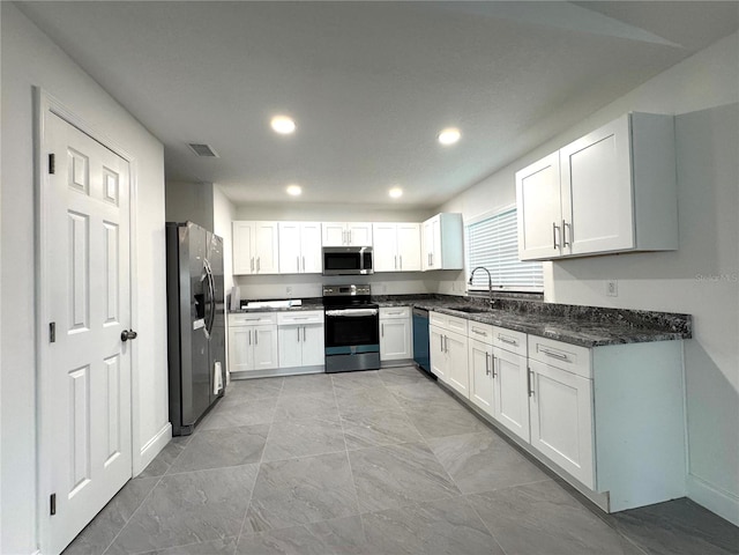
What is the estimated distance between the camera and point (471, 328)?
2729 millimetres

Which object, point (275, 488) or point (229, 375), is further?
point (229, 375)

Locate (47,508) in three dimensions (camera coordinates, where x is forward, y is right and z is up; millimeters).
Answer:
(1329, -1414, -1013)

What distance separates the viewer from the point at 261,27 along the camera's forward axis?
4.54 ft

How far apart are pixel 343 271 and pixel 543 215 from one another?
9.09 feet

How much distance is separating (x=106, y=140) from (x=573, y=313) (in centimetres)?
338

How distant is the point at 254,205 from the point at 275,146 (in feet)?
7.12

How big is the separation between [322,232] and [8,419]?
3.53m

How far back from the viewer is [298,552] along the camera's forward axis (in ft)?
4.53

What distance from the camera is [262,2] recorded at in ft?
4.15

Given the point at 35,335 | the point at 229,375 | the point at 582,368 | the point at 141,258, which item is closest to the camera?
the point at 35,335

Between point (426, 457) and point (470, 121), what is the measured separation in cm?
246

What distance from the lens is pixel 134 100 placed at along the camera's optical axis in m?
1.92

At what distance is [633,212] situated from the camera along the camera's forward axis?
1646 millimetres

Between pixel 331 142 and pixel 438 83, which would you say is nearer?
pixel 438 83

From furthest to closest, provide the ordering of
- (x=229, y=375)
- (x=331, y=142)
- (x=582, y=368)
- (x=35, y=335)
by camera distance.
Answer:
(x=229, y=375) → (x=331, y=142) → (x=582, y=368) → (x=35, y=335)

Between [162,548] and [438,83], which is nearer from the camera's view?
[162,548]

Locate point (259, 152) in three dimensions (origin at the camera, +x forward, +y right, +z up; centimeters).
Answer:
(271, -99, 112)

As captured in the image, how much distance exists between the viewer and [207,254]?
9.43ft

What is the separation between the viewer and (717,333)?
1552 mm

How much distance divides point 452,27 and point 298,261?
3.42 metres

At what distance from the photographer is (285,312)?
13.0 ft

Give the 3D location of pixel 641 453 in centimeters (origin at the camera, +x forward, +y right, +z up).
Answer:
(161, 145, -94)
